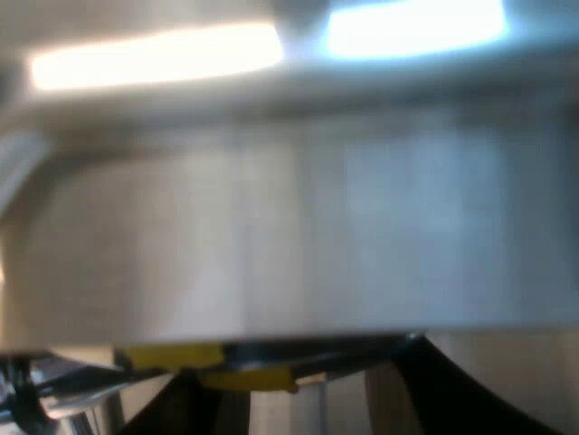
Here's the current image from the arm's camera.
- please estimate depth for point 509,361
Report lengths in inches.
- 7 inches
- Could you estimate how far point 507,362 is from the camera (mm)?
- 169 millimetres
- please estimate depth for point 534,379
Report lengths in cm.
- 17 centimetres
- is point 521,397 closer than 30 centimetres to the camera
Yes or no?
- yes
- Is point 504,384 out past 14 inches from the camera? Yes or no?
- no
